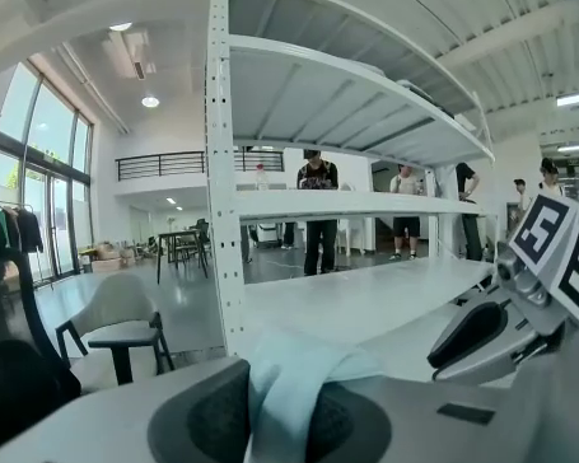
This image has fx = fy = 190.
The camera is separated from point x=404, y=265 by 53 inches.
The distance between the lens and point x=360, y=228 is 162 inches.
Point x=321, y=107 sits 29 inches from the camera.
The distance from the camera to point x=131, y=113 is 171 inches.
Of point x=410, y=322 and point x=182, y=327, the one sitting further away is point x=182, y=327.
